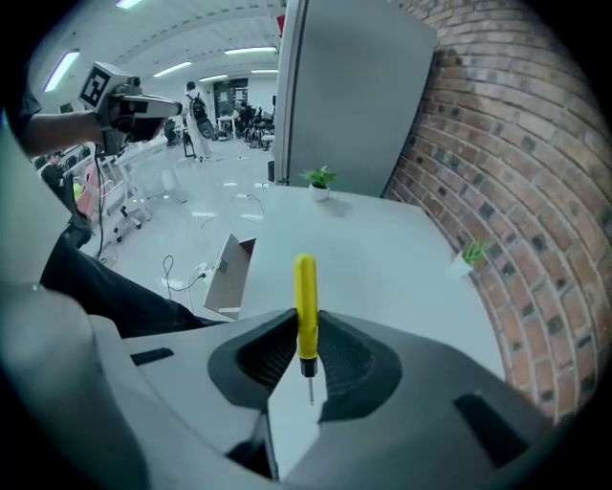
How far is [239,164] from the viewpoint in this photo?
7.828 feet

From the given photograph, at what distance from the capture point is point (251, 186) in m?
1.864

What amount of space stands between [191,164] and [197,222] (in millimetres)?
2224

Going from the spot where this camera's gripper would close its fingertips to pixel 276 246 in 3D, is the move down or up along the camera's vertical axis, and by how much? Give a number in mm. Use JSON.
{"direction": "up", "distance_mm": 46}

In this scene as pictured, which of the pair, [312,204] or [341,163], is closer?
[312,204]

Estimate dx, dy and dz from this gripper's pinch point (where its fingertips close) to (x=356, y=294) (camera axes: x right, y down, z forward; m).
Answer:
(0.091, 0.036, 0.132)

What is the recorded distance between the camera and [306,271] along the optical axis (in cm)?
11.0

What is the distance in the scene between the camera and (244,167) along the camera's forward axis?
7.578ft

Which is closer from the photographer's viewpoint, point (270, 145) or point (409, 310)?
point (409, 310)

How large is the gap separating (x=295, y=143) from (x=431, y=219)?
60.4 cm

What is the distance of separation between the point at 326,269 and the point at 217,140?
5.644m

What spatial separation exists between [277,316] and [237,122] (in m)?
5.383

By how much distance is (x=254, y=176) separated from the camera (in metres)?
2.069

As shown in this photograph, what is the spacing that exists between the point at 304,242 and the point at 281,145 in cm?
41.2

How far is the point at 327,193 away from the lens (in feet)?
1.295

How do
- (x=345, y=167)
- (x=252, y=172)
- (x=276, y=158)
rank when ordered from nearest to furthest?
(x=276, y=158), (x=345, y=167), (x=252, y=172)

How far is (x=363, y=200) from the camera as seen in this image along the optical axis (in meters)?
0.459

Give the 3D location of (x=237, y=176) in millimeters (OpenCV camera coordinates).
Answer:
(-1115, -1052, 2041)

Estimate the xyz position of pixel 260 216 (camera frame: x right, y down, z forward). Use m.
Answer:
(-0.499, -0.276, 1.463)

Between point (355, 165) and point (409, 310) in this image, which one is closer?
point (409, 310)

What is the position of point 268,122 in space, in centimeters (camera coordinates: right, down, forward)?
(-119.3, -361.3, 349.7)

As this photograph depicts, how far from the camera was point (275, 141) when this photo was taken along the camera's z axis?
461 mm

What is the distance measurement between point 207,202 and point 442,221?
2.089 metres

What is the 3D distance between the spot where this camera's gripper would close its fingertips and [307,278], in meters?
0.026

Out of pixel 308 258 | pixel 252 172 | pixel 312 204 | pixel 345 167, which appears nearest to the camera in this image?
pixel 308 258

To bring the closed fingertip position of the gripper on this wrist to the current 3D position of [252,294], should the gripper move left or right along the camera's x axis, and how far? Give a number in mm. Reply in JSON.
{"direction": "left", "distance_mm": 82}

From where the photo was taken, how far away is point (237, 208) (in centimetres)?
151.8
